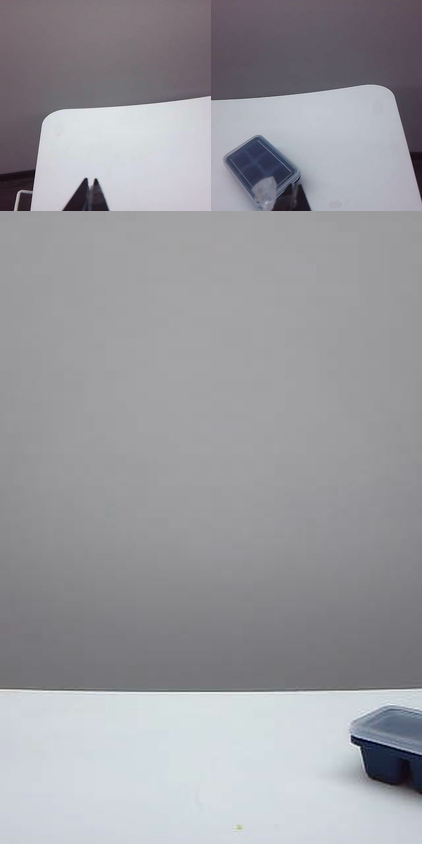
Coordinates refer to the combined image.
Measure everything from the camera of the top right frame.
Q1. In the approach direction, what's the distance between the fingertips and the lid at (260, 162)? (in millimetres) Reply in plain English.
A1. 160 mm from the fingertips.

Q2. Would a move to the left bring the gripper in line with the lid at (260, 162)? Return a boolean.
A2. True

